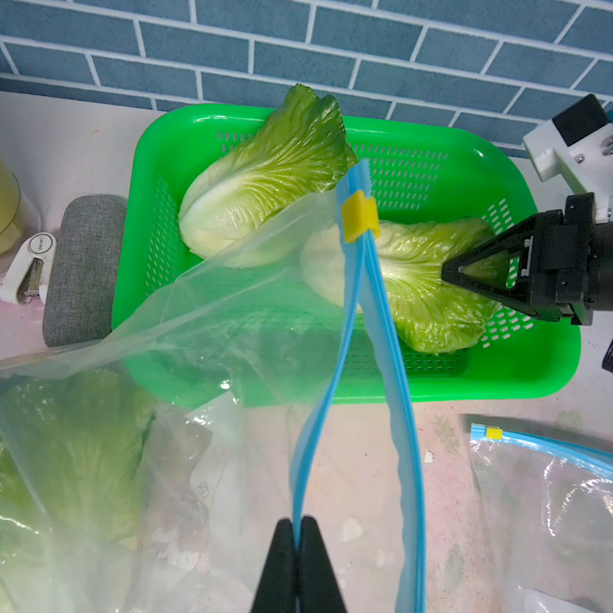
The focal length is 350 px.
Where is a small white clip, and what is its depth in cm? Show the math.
Pixel: (27, 276)
Edges: (11, 264), (50, 271)
Apparent size = sqrt((50 - 11)^2 + (271 - 264)^2) = 40 px
Physical size: about 3.8 cm
Distance = focal length * physical size / apparent size = 350 * 3.8 / 40 = 33.2 cm
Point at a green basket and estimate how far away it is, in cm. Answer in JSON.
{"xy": [443, 176], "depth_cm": 37.0}
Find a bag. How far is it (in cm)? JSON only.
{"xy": [608, 537], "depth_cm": 33.5}
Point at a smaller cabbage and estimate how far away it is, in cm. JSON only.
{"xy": [439, 313], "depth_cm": 29.3}
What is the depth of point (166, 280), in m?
0.308
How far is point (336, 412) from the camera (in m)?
0.336
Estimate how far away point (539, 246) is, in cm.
21.9
